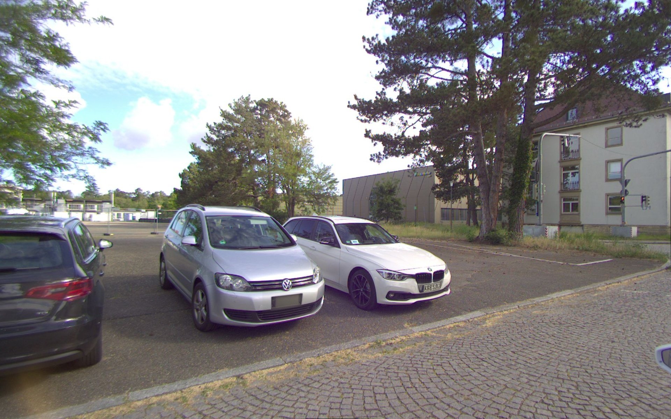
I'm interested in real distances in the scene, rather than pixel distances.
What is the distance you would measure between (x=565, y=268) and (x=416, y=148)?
23.5 feet

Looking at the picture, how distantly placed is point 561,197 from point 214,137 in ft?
152

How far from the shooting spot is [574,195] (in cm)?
4404

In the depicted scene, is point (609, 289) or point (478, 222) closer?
point (609, 289)

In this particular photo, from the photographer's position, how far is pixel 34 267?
2956mm

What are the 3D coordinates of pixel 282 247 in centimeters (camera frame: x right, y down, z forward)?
(-82, 51, 506)

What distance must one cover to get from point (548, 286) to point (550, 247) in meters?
8.75

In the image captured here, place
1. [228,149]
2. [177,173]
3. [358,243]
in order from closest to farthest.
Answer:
[358,243]
[228,149]
[177,173]

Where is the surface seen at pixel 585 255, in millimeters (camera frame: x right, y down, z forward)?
(9116, 1548, 12695)

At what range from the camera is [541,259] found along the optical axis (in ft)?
38.0

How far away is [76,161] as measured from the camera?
1232 cm

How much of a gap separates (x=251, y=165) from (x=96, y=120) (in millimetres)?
32792

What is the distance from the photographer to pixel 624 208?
3576 centimetres

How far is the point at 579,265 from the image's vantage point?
10.7m

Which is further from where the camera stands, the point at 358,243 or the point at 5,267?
the point at 358,243

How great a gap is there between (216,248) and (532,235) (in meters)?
18.2

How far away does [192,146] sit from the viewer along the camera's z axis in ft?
149

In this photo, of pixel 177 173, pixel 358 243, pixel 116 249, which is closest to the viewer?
pixel 358 243

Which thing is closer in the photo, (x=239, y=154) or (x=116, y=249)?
(x=116, y=249)

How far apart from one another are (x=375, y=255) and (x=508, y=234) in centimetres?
1506

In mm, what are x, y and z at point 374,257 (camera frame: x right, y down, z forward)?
(593, 716, 5689)

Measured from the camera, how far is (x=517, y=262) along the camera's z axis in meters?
11.0

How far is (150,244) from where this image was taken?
1321 cm
